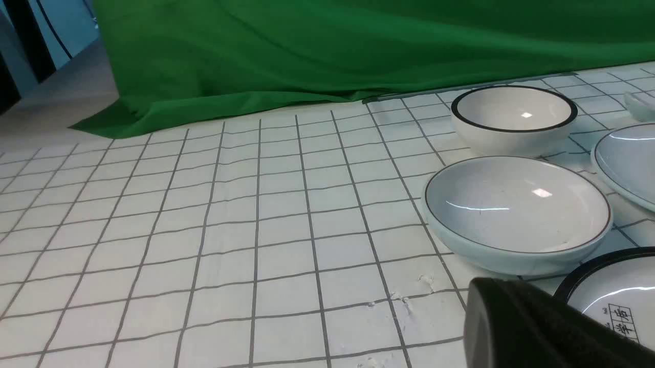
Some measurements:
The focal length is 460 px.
Is it the bowl at (520, 222) or the point at (565, 279) that's farther from the camera? I think the bowl at (520, 222).
How far would I have to move to get from the bowl at (520, 222) to the point at (151, 147) in a straight line? They're about 16.7 in apart.
Find the distance between the point at (151, 147) and the camera. About 22.3 in.
